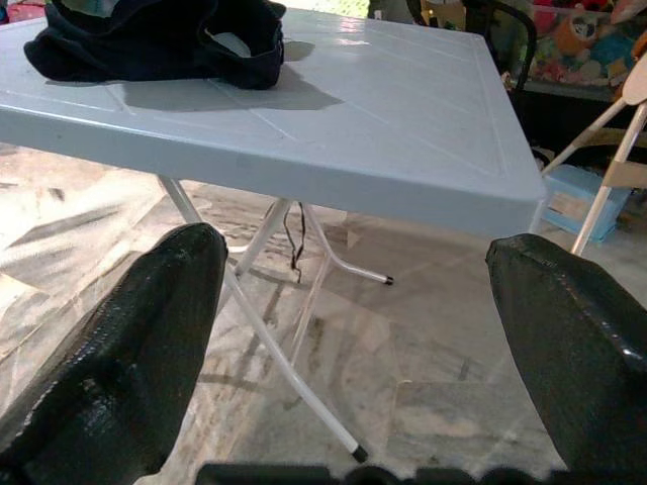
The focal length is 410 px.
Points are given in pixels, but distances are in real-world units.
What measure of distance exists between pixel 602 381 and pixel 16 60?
2.083 ft

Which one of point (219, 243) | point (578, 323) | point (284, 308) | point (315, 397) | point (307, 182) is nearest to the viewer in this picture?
point (578, 323)

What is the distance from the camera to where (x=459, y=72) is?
0.626m

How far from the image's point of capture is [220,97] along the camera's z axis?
0.443 m

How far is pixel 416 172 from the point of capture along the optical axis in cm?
33.9

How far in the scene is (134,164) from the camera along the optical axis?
0.373 m

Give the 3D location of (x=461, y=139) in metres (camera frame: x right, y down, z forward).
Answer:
(0.137, -0.096, 0.407)

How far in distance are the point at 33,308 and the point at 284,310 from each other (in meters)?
0.690

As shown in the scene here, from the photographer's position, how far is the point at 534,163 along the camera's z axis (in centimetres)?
37.9

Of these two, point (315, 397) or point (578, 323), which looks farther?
point (315, 397)

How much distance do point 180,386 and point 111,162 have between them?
361 millimetres

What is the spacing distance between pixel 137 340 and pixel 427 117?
440 millimetres

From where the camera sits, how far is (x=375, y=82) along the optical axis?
0.538 m

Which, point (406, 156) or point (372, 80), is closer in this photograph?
point (406, 156)

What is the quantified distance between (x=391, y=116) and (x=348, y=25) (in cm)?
51.4

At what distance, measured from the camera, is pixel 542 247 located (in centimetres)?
8.6

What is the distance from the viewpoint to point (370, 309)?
1.204 meters

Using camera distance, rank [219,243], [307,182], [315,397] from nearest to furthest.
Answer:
[219,243] → [307,182] → [315,397]

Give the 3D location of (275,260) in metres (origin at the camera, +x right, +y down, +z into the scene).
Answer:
(-0.153, 0.075, 1.351)

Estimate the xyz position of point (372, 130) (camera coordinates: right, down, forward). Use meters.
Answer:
(0.049, -0.104, 0.405)

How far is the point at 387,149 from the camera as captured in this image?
1.221 feet
